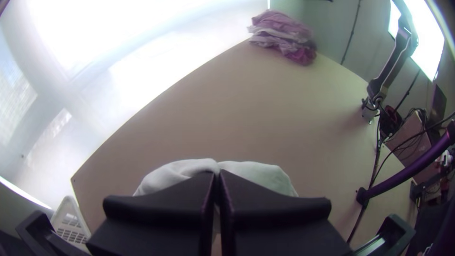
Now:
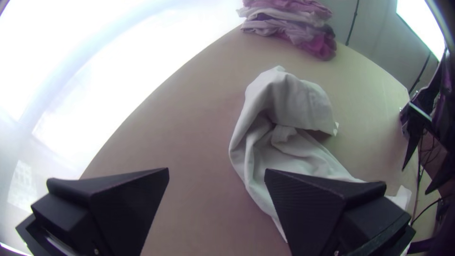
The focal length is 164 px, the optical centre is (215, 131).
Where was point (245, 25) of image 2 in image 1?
[252, 39]
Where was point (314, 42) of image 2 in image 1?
[297, 53]
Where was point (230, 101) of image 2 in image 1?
[236, 83]
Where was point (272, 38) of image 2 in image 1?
[269, 49]
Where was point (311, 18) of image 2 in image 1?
[296, 36]
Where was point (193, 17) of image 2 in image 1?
[216, 29]
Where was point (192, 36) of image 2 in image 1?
[214, 42]
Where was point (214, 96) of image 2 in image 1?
[227, 79]
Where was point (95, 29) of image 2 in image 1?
[153, 27]
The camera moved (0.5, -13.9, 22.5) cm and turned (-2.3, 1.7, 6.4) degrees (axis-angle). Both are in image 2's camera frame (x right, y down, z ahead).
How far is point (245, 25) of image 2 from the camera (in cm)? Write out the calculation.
Match in image 1: (252, 39)
Lens distortion: too large to triangulate
Depth: about 47.6 cm
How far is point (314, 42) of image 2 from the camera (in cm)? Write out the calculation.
Match in image 1: (297, 53)
Lens distortion: too large to triangulate
Depth: about 37.3 cm
